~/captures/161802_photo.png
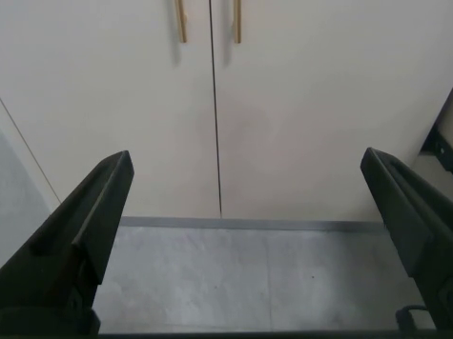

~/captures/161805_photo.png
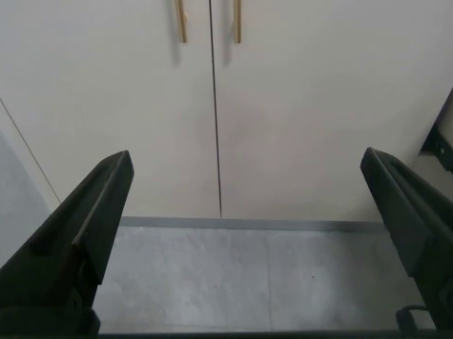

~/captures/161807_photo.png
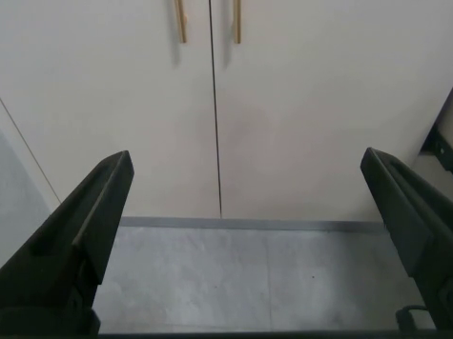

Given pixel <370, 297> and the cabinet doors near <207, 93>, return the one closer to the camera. Pretty sure it's the cabinet doors near <207, 93>.
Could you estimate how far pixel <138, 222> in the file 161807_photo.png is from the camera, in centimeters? The camera is 88.9 cm from pixel <138, 222> in the file 161807_photo.png.
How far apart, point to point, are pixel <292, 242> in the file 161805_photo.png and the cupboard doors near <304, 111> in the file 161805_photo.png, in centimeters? About 41.8 cm apart.
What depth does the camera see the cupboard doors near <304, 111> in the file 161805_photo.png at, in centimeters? I'd say 57.3 cm.
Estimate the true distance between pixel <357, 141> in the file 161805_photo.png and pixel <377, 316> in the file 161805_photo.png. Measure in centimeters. Around 41.5 cm.
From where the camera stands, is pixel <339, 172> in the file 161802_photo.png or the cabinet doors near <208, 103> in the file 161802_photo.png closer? Going with the cabinet doors near <208, 103> in the file 161802_photo.png.
